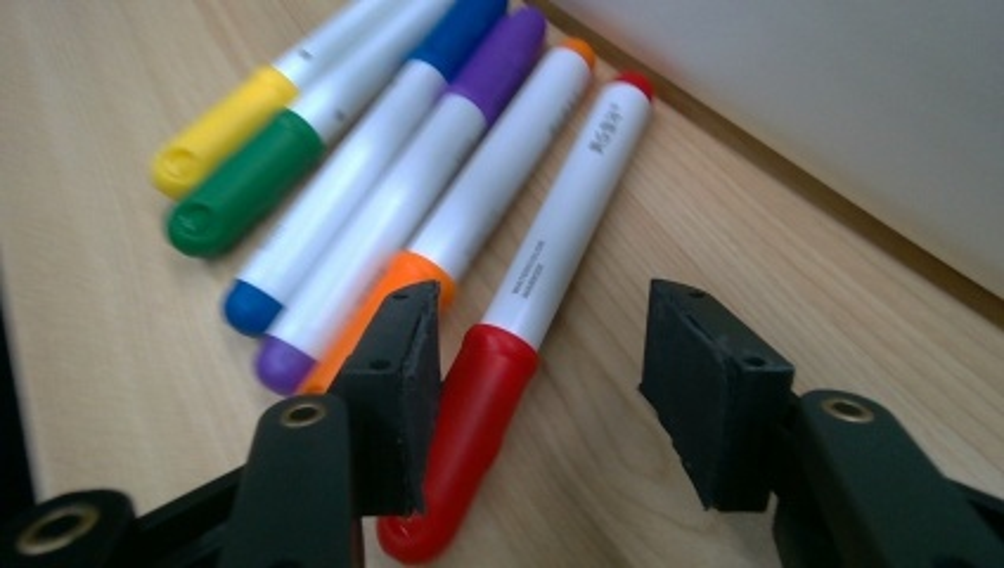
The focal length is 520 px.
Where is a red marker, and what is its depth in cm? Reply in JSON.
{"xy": [488, 375], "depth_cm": 10.5}
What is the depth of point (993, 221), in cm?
10.2
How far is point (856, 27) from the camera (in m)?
0.100
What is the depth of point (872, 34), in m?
0.098
